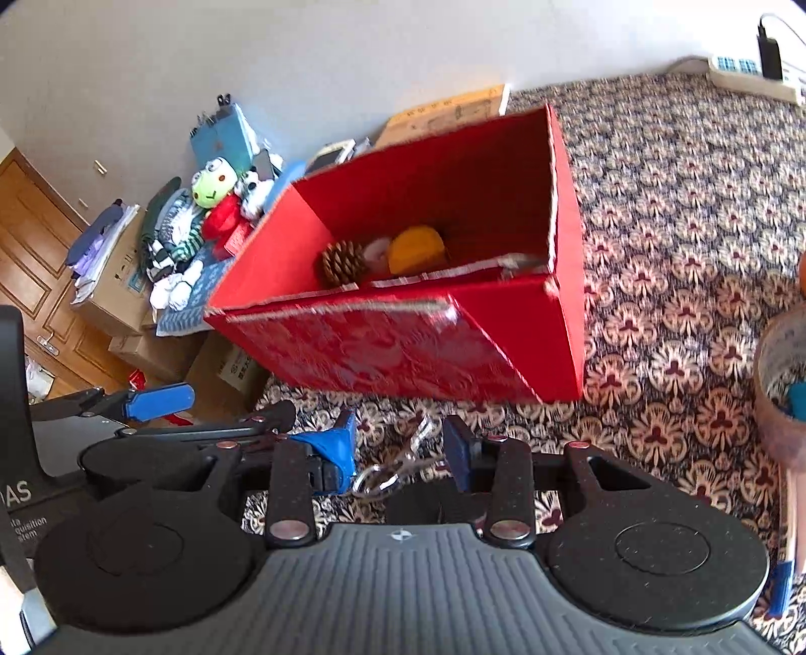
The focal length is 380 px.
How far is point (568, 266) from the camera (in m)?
0.190
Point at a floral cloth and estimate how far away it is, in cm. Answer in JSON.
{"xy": [689, 174], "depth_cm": 27.9}
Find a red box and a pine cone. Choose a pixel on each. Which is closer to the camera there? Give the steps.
Red box: at (493, 326), depth: about 18.6 cm
Pine cone: at (342, 258), depth: about 40.1 cm
Depths: 18.6 < 40.1
Closer: red box
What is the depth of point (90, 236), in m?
0.868
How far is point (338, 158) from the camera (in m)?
0.679
